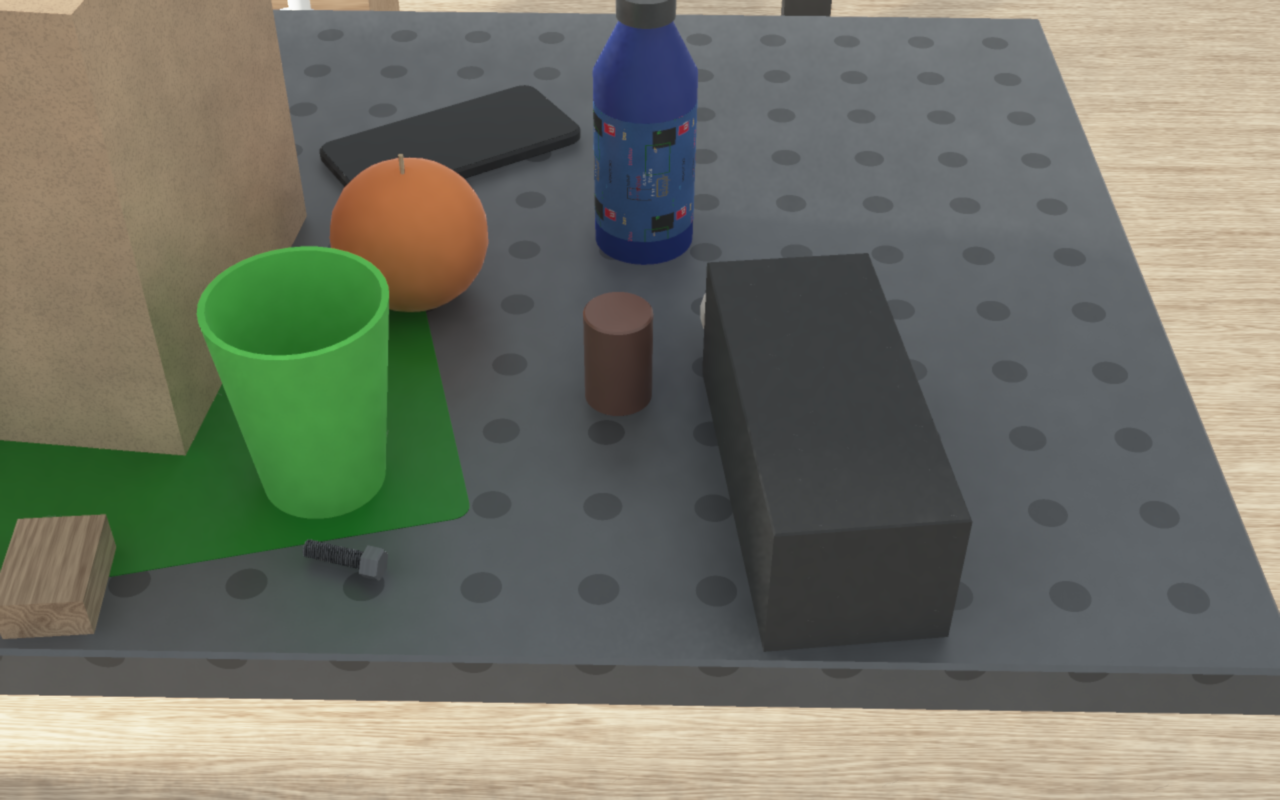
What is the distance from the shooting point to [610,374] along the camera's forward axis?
70.1 cm

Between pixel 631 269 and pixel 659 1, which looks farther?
pixel 631 269

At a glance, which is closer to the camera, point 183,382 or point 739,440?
point 739,440

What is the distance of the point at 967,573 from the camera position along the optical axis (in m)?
0.643

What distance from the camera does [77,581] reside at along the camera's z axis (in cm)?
60.9

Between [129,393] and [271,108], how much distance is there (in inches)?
7.19

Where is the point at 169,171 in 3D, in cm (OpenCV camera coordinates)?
(-20.4, -9.9, 65.2)

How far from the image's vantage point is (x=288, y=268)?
651 millimetres

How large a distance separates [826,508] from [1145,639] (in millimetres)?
152

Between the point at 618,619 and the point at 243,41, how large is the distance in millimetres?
338

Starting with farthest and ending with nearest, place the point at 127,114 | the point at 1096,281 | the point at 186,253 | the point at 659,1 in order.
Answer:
1. the point at 1096,281
2. the point at 659,1
3. the point at 186,253
4. the point at 127,114

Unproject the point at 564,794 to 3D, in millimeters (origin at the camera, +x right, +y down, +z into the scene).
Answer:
(-81, 423, 1614)

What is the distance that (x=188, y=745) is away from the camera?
1.659m

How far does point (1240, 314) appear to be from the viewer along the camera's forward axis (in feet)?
7.437

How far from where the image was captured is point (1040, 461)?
69.6 centimetres

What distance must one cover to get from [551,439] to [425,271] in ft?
0.353

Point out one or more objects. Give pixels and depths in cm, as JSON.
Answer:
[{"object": "cup", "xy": [310, 396], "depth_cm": 60.8}, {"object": "box", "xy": [829, 455], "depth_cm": 59.8}]

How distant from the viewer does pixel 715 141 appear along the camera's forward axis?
2.990 feet
